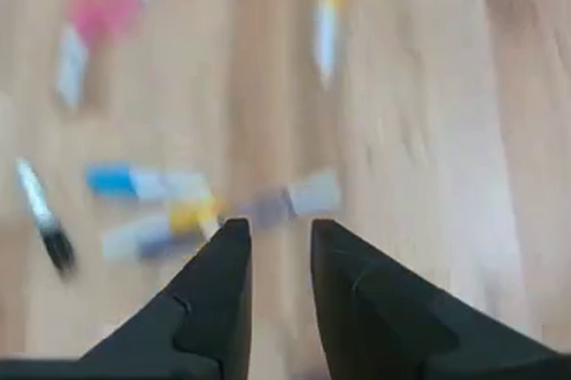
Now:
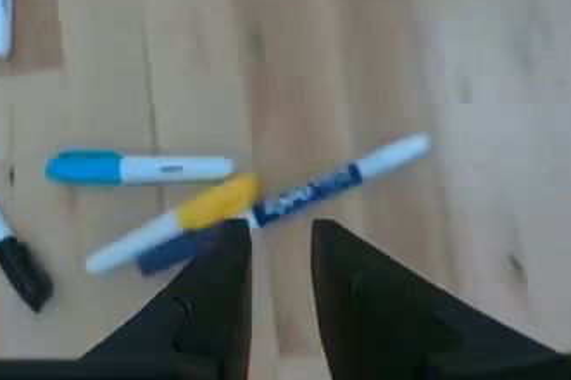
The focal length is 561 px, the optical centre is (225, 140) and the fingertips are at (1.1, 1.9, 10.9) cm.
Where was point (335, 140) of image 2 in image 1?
[279, 177]
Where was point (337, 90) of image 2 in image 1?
[284, 145]
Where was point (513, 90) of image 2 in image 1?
[398, 159]
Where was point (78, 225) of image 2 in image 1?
[100, 218]
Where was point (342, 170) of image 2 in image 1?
[279, 197]
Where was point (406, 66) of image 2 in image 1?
[331, 135]
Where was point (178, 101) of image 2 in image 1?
[179, 140]
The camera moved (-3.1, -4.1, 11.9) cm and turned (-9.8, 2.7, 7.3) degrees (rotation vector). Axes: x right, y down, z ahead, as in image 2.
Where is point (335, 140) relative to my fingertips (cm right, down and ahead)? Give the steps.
In image 1: (279, 177)
Lens distortion: small
With the camera's turn undone = (279, 177) rotated by (9.8, -2.7, -7.3) degrees = (251, 76)
Shift in x = 251 - 335 = -84 px
Pixels from centre = 251 - 225 = 26 px
Depth = (focal length * move right - pixels from centre * move ahead) / shift = (561 * (-3.1) - 26 * 11.9) / (-84) = (-1739.1 - 309.4) / (-84) = -2048.5 / (-84) = 24.4 cm
Right of the camera = (x - centre x) * depth / focal length = (335 - 225) * 24.4 / 561 = 4.8 cm
Down from the camera = (y - centre y) * depth / focal length = (140 - 140) * 24.4 / 561 = 0.0 cm
From the fingertips = (right, down, depth) - fingertips = (4.8, 0.0, 24.4) - (1.1, 1.9, 10.9) = (3.7, -1.9, 13.5) cm
Between the fingers? no
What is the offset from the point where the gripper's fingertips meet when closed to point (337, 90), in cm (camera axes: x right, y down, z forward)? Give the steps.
In image 1: (284, 145)
Lens distortion: small
With the camera's turn undone = (284, 145) rotated by (9.8, -2.7, -7.3) degrees = (252, 43)
Shift in x = 252 - 337 = -85 px
Pixels from centre = 252 - 225 = 27 px
Depth = (focal length * move right - pixels from centre * move ahead) / shift = (561 * (-3.1) - 27 * 11.9) / (-85) = (-1739.1 - 321.3) / (-85) = -2060.4 / (-85) = 24.2 cm
Right of the camera = (x - centre x) * depth / focal length = (337 - 225) * 24.2 / 561 = 4.8 cm
Down from the camera = (y - centre y) * depth / focal length = (90 - 140) * 24.2 / 561 = -2.2 cm
From the fingertips = (right, down, depth) - fingertips = (4.8, -2.2, 24.2) - (1.1, 1.9, 10.9) = (3.7, -4.1, 13.3) cm
Between the fingers? no
